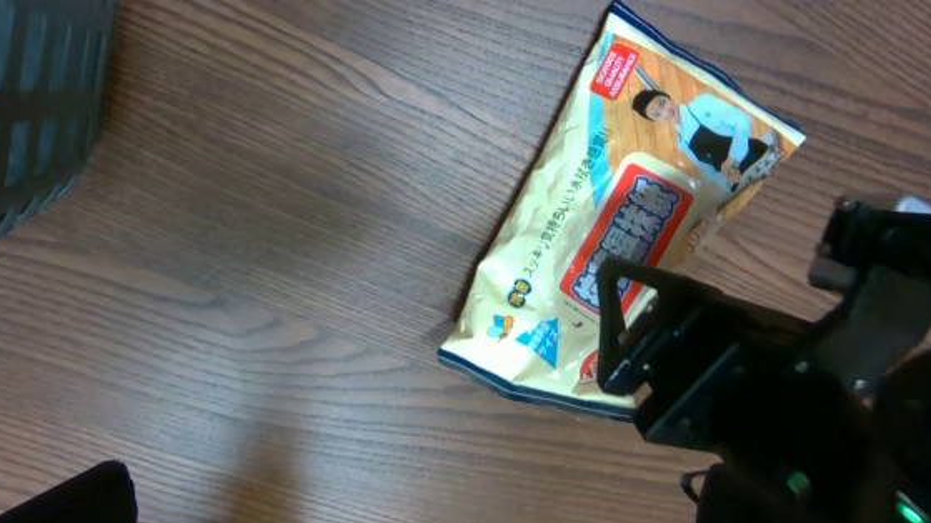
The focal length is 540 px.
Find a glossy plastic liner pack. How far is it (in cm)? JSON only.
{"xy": [663, 150], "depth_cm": 31.6}
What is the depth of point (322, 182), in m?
0.32
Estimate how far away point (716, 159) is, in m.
0.32
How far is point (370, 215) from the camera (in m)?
0.33
